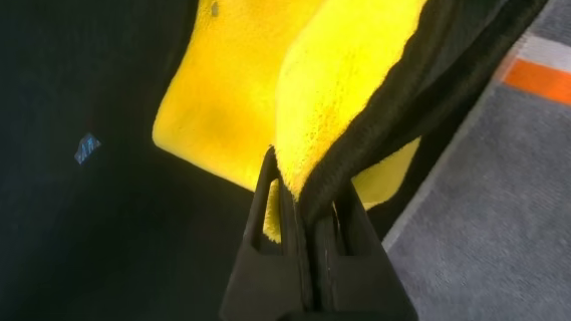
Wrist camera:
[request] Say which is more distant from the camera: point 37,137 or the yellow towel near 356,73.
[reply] It's point 37,137.
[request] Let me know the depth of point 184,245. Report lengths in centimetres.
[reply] The depth is 23.1 centimetres.
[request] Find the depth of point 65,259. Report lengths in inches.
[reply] Roughly 10.0 inches.
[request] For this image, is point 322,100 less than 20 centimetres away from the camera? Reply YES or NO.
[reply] YES
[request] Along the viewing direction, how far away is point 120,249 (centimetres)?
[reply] The camera is 24.3 centimetres from point 120,249.
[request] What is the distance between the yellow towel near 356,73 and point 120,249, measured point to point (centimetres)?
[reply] I get 22.0 centimetres.
